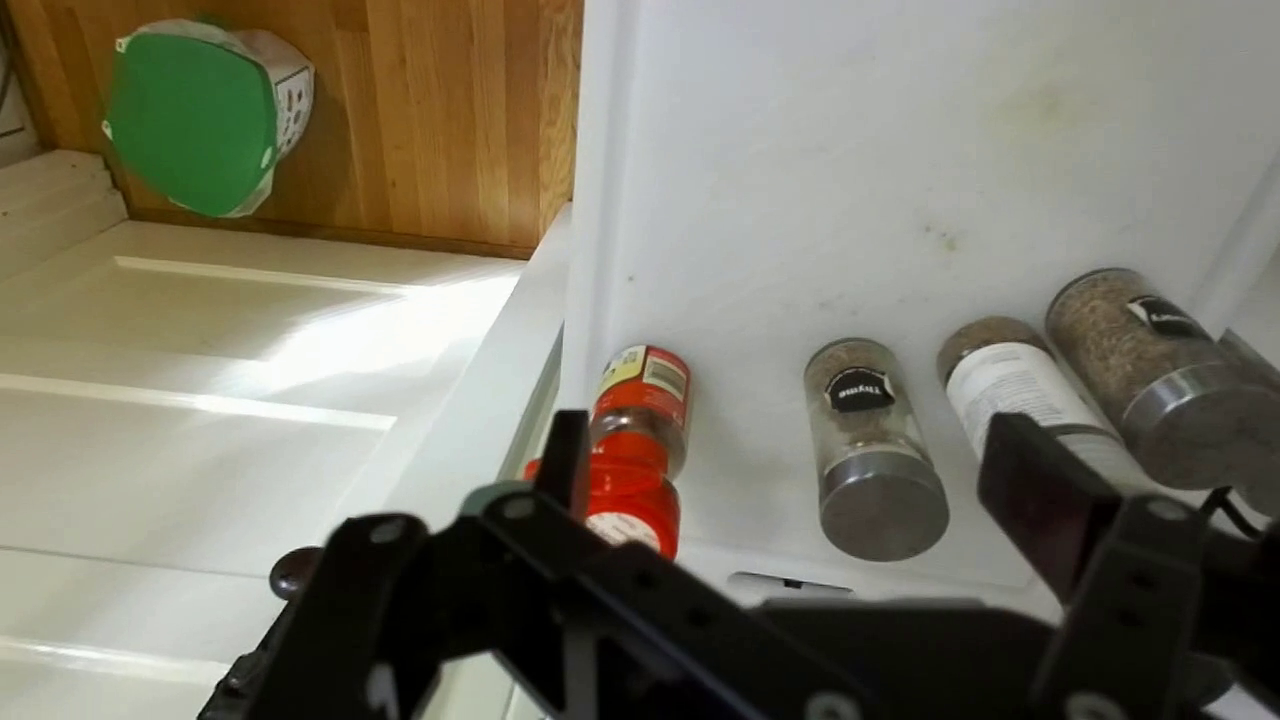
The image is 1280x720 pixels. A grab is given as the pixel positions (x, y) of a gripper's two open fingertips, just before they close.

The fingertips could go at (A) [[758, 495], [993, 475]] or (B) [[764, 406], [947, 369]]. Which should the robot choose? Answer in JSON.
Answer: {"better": "A", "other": "misses"}

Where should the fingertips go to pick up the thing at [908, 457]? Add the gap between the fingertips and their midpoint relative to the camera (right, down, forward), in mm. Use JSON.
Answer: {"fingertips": [[787, 480], [960, 450]], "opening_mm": 65, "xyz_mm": [87, 40, 282]}

